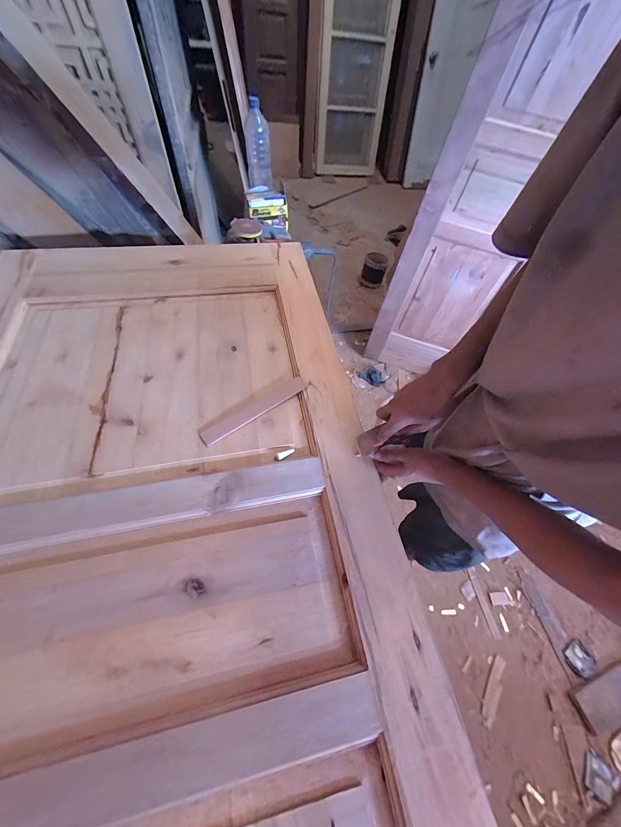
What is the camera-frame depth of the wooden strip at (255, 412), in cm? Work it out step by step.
Edge pixels: (200, 439), (302, 378)
Actual span across the view ≈ 23.9 cm
Apparent span = √((302 − 200)² + (439 − 378)²) = 119 px
Focal length ≈ 280 px
Distance = focal length × actual span ÷ apparent span = 280 × 23.9 ÷ 119 = 56.2 cm
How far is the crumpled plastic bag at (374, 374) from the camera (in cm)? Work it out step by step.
Edge pixels: (355, 376), (389, 376)
Actual span across the view ≈ 20.7 cm
Apparent span = 389 − 355 = 34 px
Distance = focal length × actual span ÷ apparent span = 280 × 20.7 ÷ 34 = 170.5 cm
